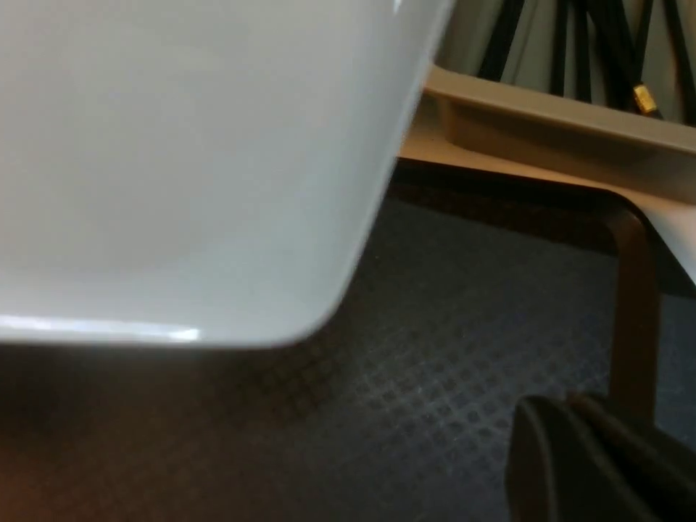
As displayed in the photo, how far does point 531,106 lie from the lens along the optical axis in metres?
0.326

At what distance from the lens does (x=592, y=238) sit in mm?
391

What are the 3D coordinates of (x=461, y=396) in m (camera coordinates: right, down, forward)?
(0.061, 0.073, 0.355)

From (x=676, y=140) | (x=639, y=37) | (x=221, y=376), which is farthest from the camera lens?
(x=639, y=37)

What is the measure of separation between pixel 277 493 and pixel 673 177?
0.271 metres

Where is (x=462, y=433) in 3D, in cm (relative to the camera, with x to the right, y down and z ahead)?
(6.0, 9.1, 34.6)

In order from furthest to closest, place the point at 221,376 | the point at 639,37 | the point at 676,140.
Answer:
the point at 639,37
the point at 221,376
the point at 676,140

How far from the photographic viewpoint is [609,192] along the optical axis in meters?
0.390

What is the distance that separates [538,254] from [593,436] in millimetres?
303

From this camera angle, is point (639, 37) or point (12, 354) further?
point (639, 37)

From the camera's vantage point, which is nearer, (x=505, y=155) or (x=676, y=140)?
(x=676, y=140)

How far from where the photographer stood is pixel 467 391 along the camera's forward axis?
1.167 feet

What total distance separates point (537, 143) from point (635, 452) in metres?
0.303

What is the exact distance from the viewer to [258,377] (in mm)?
362

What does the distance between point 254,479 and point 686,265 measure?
270 millimetres

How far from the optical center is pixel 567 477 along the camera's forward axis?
87mm

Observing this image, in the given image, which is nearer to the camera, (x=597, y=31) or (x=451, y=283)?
(x=451, y=283)

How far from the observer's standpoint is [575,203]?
396mm

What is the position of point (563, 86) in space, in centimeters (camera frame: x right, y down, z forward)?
(13.9, -11.3, 43.6)

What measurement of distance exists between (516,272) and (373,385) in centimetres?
10.6

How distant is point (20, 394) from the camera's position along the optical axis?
0.364m

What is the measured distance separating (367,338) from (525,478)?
0.278 m

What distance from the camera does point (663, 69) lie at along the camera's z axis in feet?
1.441
